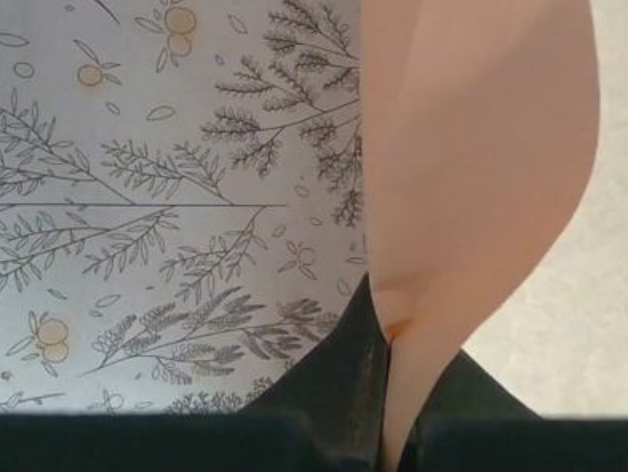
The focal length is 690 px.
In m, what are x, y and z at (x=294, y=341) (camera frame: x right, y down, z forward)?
(-0.008, 0.047, 0.314)

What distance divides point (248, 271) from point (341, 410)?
8.86 inches

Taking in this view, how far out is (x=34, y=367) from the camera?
0.885 feet

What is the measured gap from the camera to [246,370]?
0.999 ft

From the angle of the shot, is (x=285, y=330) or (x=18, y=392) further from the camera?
(x=285, y=330)

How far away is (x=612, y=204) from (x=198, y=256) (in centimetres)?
25.0

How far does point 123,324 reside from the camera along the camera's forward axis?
28.2 cm

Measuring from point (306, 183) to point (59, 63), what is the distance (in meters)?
0.11

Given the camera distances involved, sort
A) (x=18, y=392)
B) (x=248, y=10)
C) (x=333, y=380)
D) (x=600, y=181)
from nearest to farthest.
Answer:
(x=333, y=380) < (x=18, y=392) < (x=248, y=10) < (x=600, y=181)

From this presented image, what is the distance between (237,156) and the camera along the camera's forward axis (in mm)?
297

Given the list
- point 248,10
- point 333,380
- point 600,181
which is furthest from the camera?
point 600,181

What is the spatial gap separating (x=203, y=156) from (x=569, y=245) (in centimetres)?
21.6

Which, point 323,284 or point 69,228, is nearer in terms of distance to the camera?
point 69,228

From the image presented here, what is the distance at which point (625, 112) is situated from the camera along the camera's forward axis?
39.6cm

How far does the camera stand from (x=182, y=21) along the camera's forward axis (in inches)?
11.20

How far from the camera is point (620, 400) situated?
40.4 centimetres

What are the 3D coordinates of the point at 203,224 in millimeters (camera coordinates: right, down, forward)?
(-45, -5, 293)

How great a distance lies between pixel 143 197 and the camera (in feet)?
0.93

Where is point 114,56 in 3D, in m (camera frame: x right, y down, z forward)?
(-0.076, -0.070, 0.274)

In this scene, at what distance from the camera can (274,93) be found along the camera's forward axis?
302 millimetres

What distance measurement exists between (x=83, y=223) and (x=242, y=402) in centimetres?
10.0

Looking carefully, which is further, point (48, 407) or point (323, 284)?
point (323, 284)

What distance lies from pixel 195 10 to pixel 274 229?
0.10 metres
